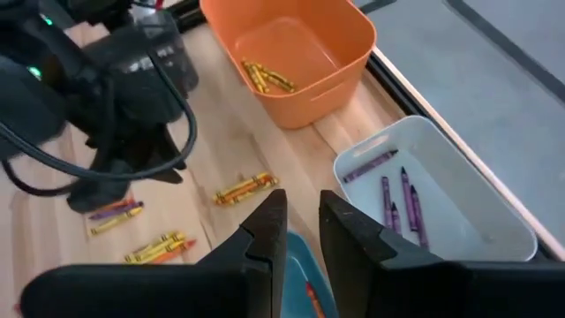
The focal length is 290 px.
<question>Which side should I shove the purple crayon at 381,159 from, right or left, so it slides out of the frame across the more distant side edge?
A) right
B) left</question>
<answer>A</answer>
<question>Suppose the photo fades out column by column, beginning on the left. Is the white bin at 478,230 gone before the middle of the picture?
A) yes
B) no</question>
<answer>B</answer>
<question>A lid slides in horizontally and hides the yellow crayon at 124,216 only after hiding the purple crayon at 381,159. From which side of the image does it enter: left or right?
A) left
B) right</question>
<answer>B</answer>
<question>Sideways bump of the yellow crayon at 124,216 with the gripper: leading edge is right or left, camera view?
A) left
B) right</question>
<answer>A</answer>
